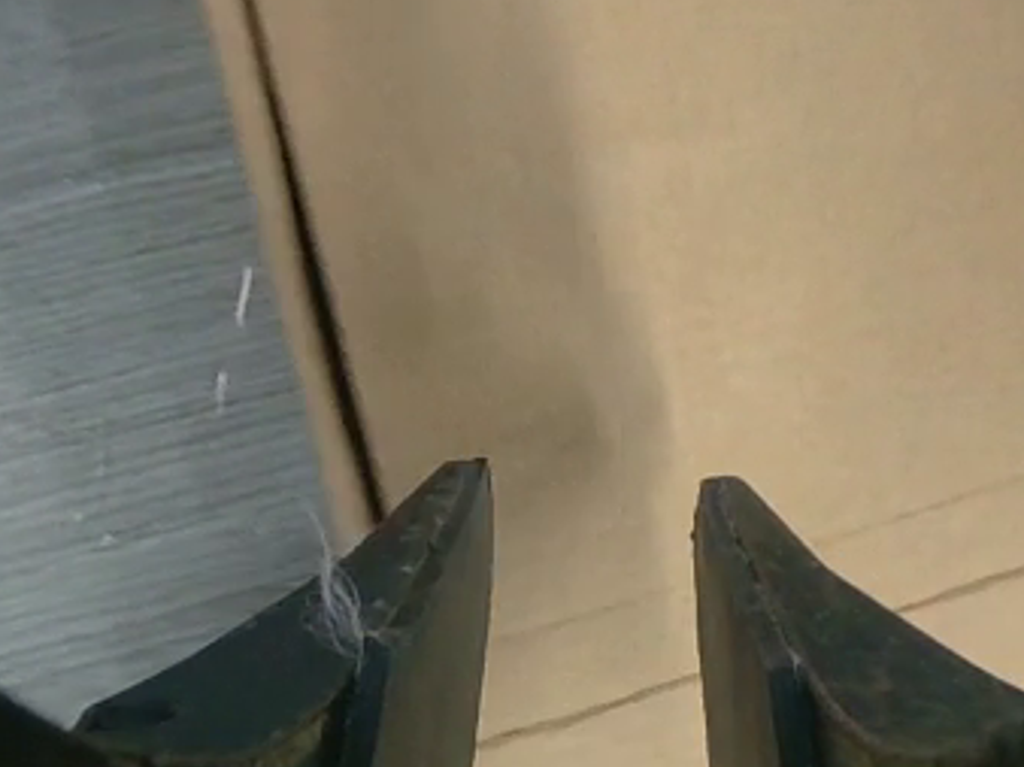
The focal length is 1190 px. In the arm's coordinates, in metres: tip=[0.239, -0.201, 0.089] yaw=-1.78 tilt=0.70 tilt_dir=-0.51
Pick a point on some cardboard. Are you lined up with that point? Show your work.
Cardboard: at (901, 68)
Spot straight below the gripper: (529, 407)
Offset right in the picture ≈ 0.059 m
Offset up in the picture ≈ 0.051 m
Picture right, in the arm's axes = (cos(yaw), sin(yaw)) = (cos(-1.78), sin(-1.78)) = (-0.208, -0.978)
Picture up, in the arm's axes = (-sin(yaw), cos(yaw)) = (0.978, -0.208)
Move = offset right * picture right + offset up * picture up = 0.059 * (-0.208, -0.978) + 0.051 * (0.978, -0.208) = (0.038, -0.068) m
Goal = tip + move = (0.239, -0.201) + (0.038, -0.068) = (0.277, -0.269) m
Distance to move = sqrt(0.038^2 + (-0.068)^2) = 0.078 m
Lined up (within 0.02 m)? 0.078 >= 0.02, so no
